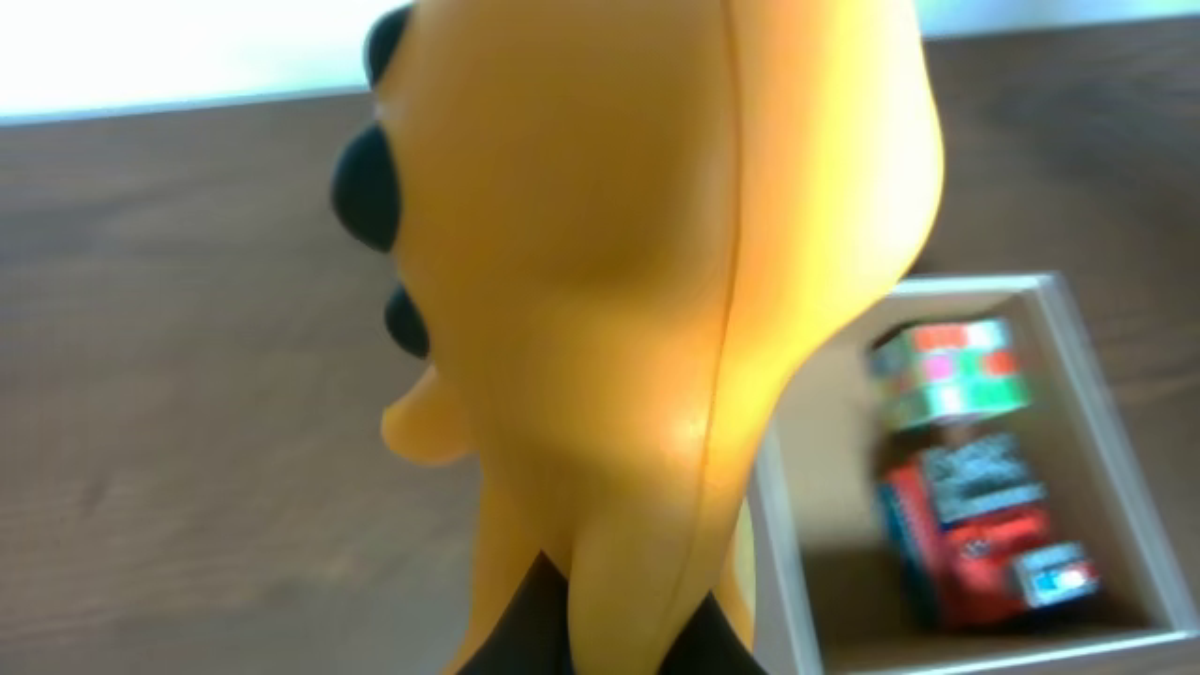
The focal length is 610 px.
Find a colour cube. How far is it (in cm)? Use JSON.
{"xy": [944, 364], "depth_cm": 36.0}
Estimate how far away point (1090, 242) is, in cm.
48.3
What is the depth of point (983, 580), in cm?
31.3
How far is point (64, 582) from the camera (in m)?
0.327
